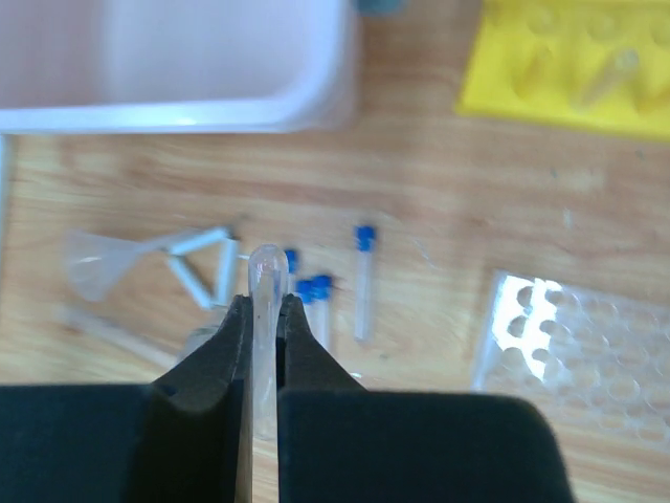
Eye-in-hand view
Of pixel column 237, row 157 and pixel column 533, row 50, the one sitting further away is pixel column 237, row 157.
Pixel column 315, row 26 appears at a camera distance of 18.3 centimetres.
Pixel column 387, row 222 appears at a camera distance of 32.7 centimetres.
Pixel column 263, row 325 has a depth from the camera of 11.4 centimetres.
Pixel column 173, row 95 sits 36.2 centimetres from the camera.
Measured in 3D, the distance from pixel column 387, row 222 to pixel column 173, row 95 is 20.6 centimetres.
